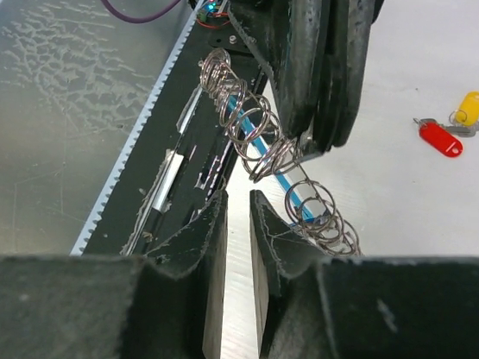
The physical length of the red-tagged key comes to roughly 5.9 centimeters.
The estimated width of the red-tagged key is 2.3 centimeters.
